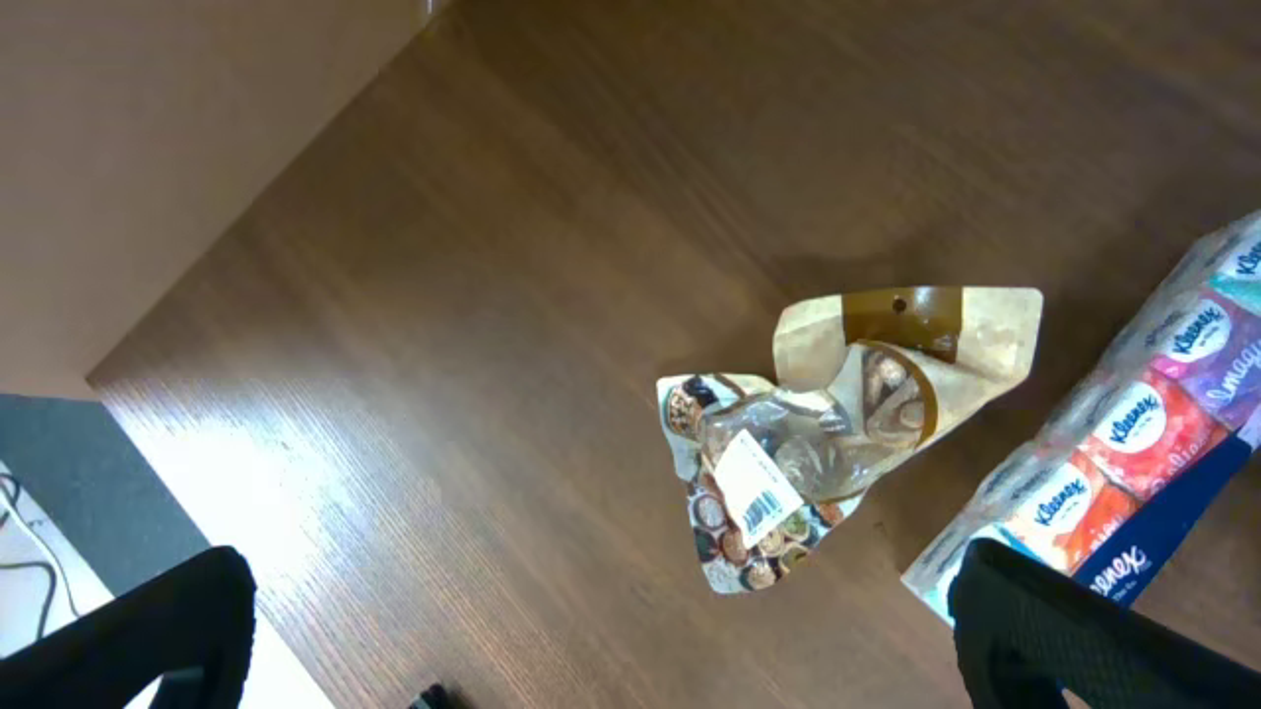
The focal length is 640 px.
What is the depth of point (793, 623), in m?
0.375
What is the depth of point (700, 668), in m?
0.378
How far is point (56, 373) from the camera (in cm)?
46.4
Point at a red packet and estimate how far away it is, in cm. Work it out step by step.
Location: (1153, 434)
Edge pixels: (1110, 476), (1189, 397)
Apparent size = sqrt((1189 - 1110)^2 + (476 - 397)^2) = 112 px
Real size: about 5.5 cm
Distance from the camera = focal length * real size / apparent size = 640 * 5.5 / 112 = 31.4 cm
